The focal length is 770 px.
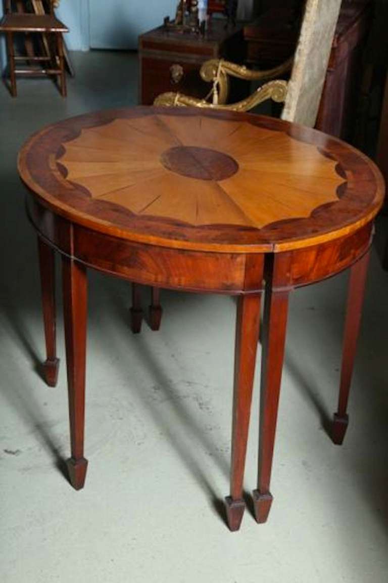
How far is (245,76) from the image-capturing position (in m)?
2.92

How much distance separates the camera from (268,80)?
10.7ft

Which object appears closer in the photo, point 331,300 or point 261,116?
point 261,116

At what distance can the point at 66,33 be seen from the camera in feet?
21.0

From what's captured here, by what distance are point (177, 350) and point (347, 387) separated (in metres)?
0.63

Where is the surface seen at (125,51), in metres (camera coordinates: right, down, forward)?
(-0.59, -2.07, 6.64)

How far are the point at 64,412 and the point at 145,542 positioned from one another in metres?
0.54

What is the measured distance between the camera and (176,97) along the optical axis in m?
2.72

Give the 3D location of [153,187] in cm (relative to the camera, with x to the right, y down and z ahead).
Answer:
(-9, -23, 170)

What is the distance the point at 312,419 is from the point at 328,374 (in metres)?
0.25

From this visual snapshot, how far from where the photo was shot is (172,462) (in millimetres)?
2027

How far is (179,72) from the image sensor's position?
10.1ft

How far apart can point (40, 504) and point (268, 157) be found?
1021 millimetres

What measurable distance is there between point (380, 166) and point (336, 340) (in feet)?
3.69

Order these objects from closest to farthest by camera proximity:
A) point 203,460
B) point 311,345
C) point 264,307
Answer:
point 264,307, point 203,460, point 311,345

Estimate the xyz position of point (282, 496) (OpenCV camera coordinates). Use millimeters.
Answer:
(221, 514, 1936)

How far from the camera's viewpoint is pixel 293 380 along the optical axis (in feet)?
7.82

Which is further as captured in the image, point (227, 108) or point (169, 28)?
point (169, 28)

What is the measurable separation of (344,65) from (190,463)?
2215 mm

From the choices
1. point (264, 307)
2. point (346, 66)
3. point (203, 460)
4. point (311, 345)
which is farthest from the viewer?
point (346, 66)

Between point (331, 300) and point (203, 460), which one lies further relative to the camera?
point (331, 300)

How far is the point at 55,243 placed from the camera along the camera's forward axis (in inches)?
65.6

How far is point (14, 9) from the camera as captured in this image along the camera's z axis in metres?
5.76
